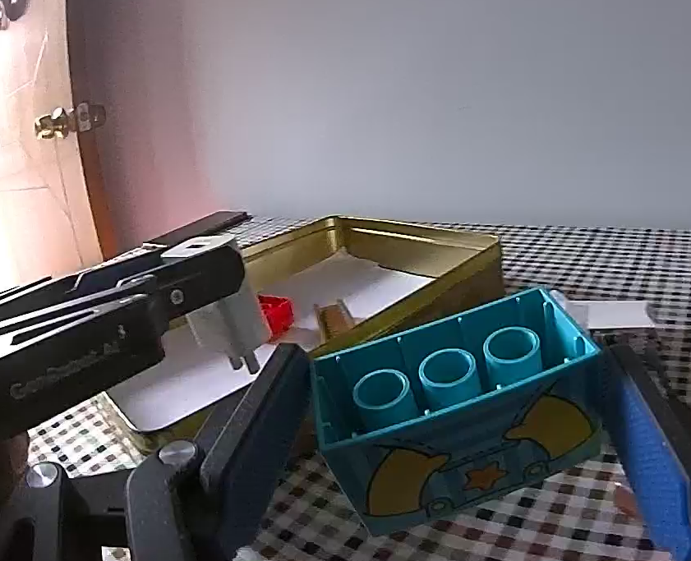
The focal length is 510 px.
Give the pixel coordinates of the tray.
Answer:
[446,264]

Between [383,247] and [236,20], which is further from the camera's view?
[236,20]

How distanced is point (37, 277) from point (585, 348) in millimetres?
1472

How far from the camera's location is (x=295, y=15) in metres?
0.625

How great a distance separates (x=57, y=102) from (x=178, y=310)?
0.964 meters

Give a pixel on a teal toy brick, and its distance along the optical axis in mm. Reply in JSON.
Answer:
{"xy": [458, 422], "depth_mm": 99}

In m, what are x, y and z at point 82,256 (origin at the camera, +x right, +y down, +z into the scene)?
(-0.584, -0.034, 1.004)

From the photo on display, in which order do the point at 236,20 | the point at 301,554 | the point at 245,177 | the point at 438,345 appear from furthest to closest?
1. the point at 245,177
2. the point at 236,20
3. the point at 301,554
4. the point at 438,345

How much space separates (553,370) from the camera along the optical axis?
0.314 ft

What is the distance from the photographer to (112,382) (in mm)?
118

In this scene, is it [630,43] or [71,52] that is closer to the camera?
[630,43]

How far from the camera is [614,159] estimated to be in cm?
45.9

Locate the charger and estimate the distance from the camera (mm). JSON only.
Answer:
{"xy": [227, 323], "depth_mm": 200}

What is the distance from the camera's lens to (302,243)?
0.468m

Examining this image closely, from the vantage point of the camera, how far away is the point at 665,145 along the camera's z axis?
0.421 m

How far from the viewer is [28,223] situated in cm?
115.5

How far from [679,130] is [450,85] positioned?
0.858 ft

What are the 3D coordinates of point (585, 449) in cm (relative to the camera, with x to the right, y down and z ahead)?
(5.6, 4.3, 10.9)

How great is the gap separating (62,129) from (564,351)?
3.388ft

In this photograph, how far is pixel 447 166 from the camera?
57.8cm
